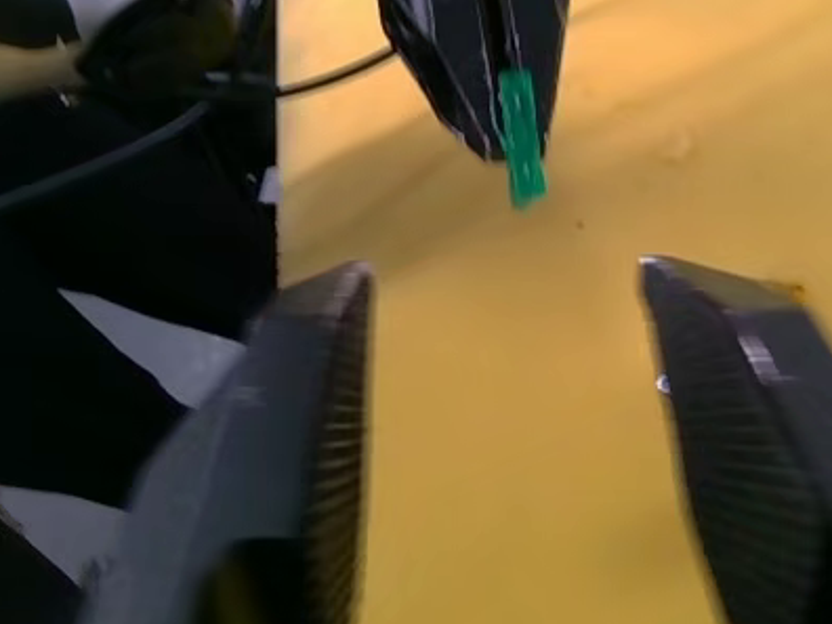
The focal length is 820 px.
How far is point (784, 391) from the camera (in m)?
0.07
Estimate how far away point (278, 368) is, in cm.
7.0
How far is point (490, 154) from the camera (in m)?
0.12
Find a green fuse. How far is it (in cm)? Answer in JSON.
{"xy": [515, 82], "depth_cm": 12.1}
